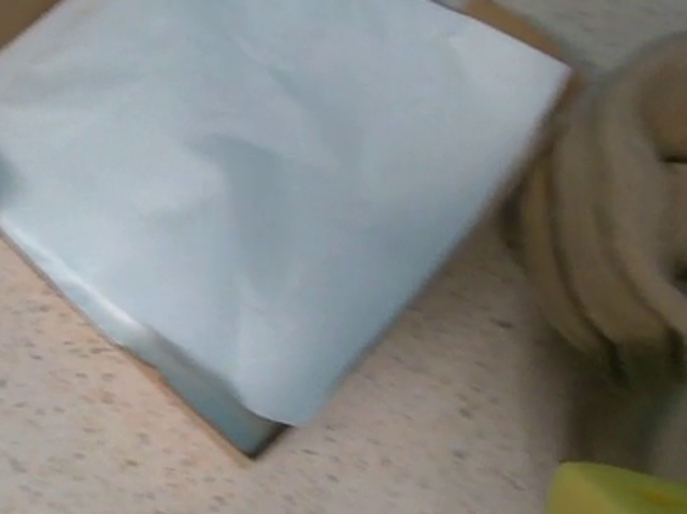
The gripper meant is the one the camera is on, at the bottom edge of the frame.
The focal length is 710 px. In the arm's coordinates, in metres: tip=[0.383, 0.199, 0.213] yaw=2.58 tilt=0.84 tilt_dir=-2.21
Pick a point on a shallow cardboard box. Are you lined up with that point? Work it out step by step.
Shallow cardboard box: at (8, 8)
Going straight down, the gripper lands at: (209, 512)
Error right in the image ≈ -0.091 m
Error up in the image ≈ 0.203 m
Image right, in the arm's axes = (cos(yaw), sin(yaw)) = (cos(2.58), sin(2.58)) = (-0.846, 0.533)
Image up, in the arm's axes = (-sin(yaw), cos(yaw)) = (-0.533, -0.846)
Move = error right × image right + error up × image up = -0.091 × (-0.846, 0.533) + 0.203 × (-0.533, -0.846) = (-0.031, -0.220) m
Goal = tip + move = (0.383, 0.199) + (-0.031, -0.220) = (0.352, -0.021) m
Length of the move = √((-0.031)² + (-0.220)²) = 0.222 m
Lined up (within 0.02 m)? 0.222 ≥ 0.02, so no
